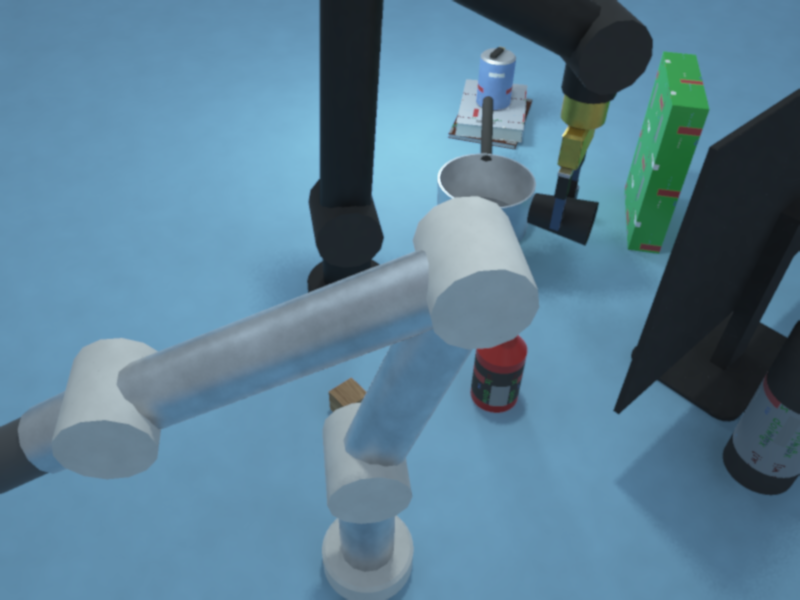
In terms of distance from the camera, by what margin does the monitor at column 726, row 271 exceed the surface at column 347, row 355? Round it. Answer: 12 in
Estimate how far from the lens the can at column 496, row 78 is. Round it. Answer: 57 in
What's the z-distance of the surface at column 536, row 439 from the camera? Round it. Answer: 37 in
Order the cup at column 571, row 217 and the surface at column 74, row 48 by distance to the camera: which is closest? Answer: the cup at column 571, row 217
From the camera, how far is the surface at column 778, row 156? Round it. Answer: 29 in
What's the depth of the box at column 664, row 150 in this frame? Round it. Answer: 43 in
Between the surface at column 53, row 1 and the surface at column 798, row 135, which is further from where the shot was taken? Answer: the surface at column 53, row 1
